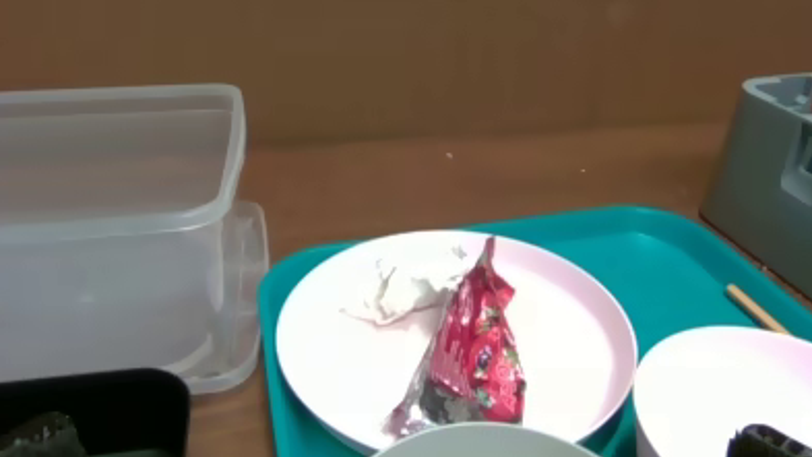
Given the gripper's current pointing direction, how far ahead of the fingertips is the teal tray at pixel [660, 261]?
1. 188 millimetres
2. 321 millimetres
Answer: 2.
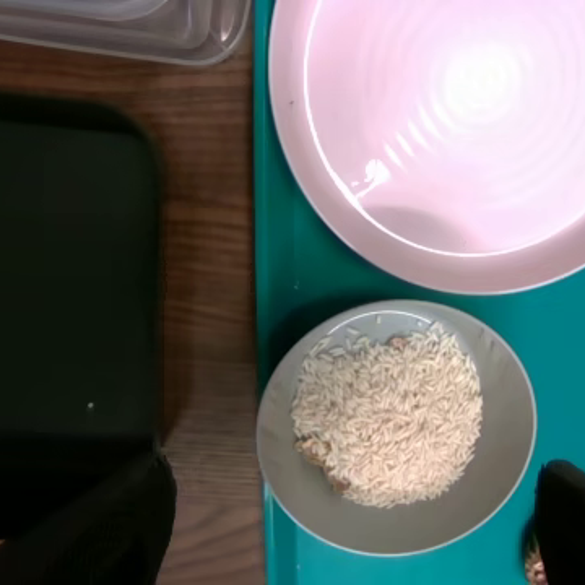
Given the gripper's current pointing direction, how far ahead of the fingertips is the bowl at pixel [488, 121]?
1. 177 millimetres
2. 101 millimetres
Answer: 1.
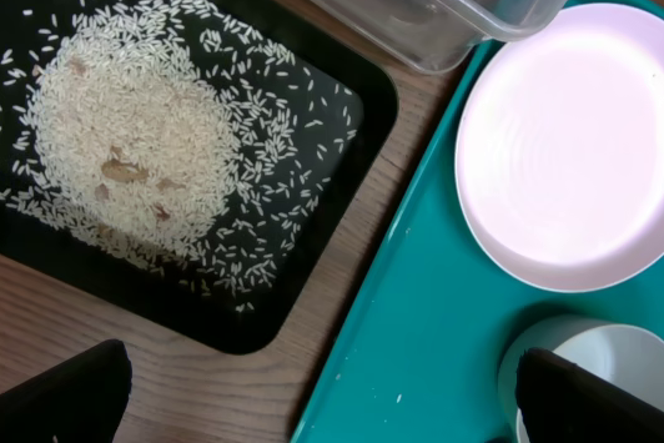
Given the gripper's current pointing direction, how far ahead of the fingertips is the round white plate at pixel [587, 154]?
1. 1401 millimetres
2. 736 millimetres
3. 204 millimetres
4. 387 millimetres
Answer: 3.
